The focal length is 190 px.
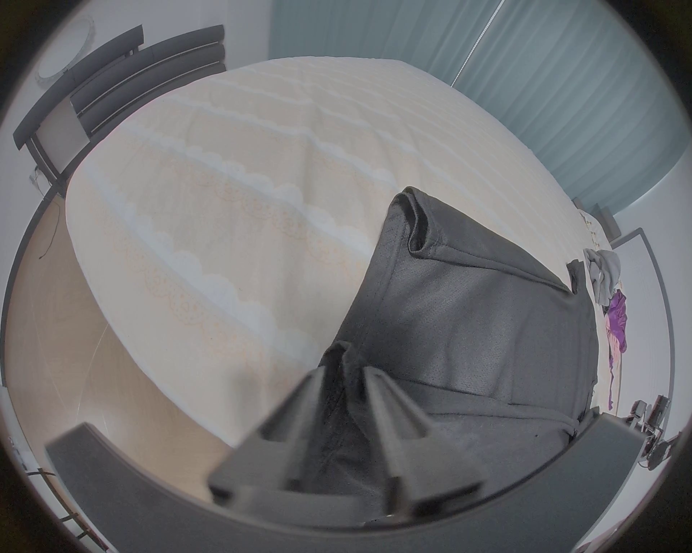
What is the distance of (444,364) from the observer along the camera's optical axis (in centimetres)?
10.6

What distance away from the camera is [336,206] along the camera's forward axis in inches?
5.18

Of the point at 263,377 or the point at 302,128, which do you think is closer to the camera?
the point at 263,377

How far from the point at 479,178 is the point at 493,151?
0.22m

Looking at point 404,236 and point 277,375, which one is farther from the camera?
point 404,236

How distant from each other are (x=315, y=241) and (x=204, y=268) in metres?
0.07

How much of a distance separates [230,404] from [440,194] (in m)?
0.24

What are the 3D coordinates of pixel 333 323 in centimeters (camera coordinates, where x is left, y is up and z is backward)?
(0.7, -2.7, -10.4)

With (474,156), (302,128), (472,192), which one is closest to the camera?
(302,128)

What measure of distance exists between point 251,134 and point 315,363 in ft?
0.67

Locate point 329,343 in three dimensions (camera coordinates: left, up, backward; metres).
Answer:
(0.009, -0.037, -0.100)

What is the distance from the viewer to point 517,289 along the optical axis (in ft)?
0.49

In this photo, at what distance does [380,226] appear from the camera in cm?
13.5

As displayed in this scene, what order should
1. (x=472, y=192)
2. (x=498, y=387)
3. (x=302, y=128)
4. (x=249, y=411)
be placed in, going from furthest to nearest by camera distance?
(x=472, y=192)
(x=302, y=128)
(x=498, y=387)
(x=249, y=411)

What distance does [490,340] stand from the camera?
0.12m

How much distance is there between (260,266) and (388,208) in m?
0.11

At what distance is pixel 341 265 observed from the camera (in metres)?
0.12

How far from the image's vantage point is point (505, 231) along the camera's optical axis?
186mm

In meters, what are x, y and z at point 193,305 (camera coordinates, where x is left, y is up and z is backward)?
(0.086, -0.017, -0.087)

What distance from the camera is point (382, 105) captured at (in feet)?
0.75

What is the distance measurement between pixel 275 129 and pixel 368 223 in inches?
5.49

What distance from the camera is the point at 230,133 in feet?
0.45

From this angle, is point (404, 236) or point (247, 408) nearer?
point (247, 408)
